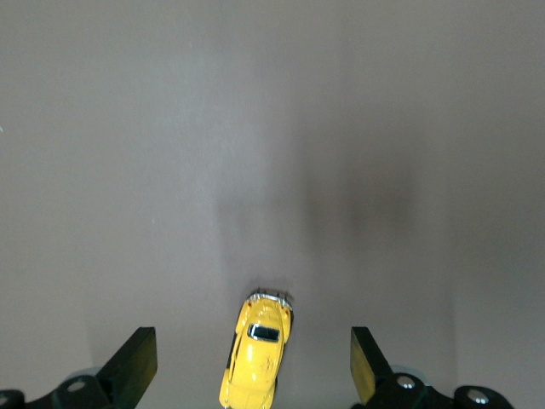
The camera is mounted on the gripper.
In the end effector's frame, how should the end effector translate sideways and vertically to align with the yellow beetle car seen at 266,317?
Move the gripper 0.3 cm to the right and 3.6 cm down.
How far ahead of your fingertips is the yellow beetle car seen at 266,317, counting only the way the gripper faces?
Looks like 10.2 cm.
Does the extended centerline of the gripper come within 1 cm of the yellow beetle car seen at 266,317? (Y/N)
N
